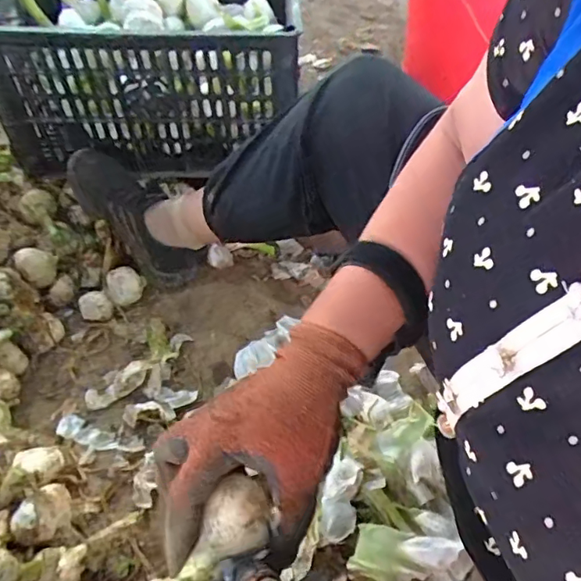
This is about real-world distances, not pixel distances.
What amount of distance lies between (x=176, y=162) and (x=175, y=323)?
26.6cm

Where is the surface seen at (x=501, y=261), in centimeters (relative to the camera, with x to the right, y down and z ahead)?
(7.7, -1.1, 18.3)

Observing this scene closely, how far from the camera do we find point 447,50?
3.397 ft

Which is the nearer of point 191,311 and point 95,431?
point 95,431

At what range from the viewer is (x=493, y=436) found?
180mm

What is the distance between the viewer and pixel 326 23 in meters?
1.262

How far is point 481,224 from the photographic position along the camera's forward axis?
7.79 inches

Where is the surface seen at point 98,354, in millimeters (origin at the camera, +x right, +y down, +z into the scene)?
(-263, 88, 716)

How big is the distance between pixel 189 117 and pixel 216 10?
0.681 ft

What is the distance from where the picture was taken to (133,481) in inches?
22.78

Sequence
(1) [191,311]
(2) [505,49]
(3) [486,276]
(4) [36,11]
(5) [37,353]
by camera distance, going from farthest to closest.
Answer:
(4) [36,11], (1) [191,311], (5) [37,353], (2) [505,49], (3) [486,276]

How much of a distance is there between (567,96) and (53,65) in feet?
2.407

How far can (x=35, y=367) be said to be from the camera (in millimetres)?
691

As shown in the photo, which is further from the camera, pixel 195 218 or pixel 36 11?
pixel 36 11

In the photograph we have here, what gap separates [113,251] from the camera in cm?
78.3

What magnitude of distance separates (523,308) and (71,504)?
0.559 m

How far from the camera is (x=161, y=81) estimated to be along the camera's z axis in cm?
73.7

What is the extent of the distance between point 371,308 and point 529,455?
14.9cm

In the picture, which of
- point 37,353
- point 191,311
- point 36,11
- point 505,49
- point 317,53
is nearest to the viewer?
point 505,49

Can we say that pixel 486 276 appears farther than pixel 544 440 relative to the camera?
Yes

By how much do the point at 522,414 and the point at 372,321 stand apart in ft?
0.454

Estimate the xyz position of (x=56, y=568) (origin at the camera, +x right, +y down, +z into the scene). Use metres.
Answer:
(-0.214, 0.255, 0.471)

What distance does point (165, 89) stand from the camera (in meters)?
0.756
